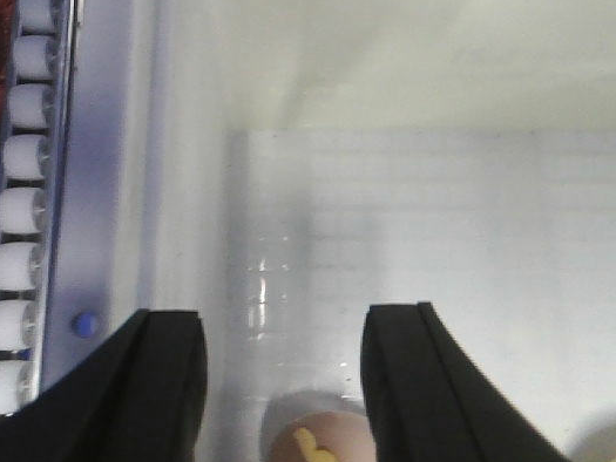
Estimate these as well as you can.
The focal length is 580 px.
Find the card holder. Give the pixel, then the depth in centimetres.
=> Card holder not found
What is the depth value of the spot at [611, 249]?
=> 37.2 cm
depth from camera for the spot at [215, 367]
=> 32.6 cm
Quick one: depth of the pinkish-brown toy?
=> 29.1 cm
